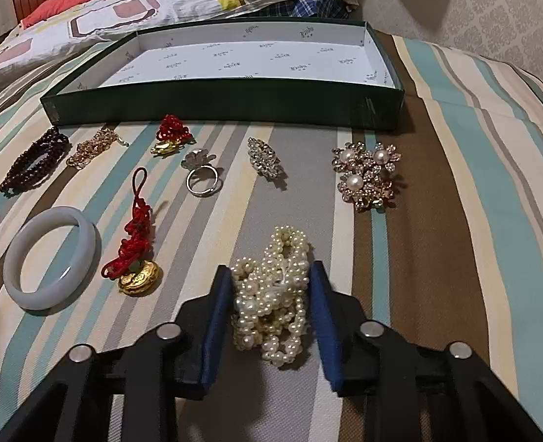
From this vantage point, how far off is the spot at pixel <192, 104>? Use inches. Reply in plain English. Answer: Roughly 8.3 in.
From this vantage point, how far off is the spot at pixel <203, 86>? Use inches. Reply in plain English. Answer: Roughly 7.7 in.
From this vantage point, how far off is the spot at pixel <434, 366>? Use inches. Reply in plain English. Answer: Roughly 2.5 in.
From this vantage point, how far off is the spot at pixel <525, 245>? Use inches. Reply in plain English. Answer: Roughly 5.1 in.
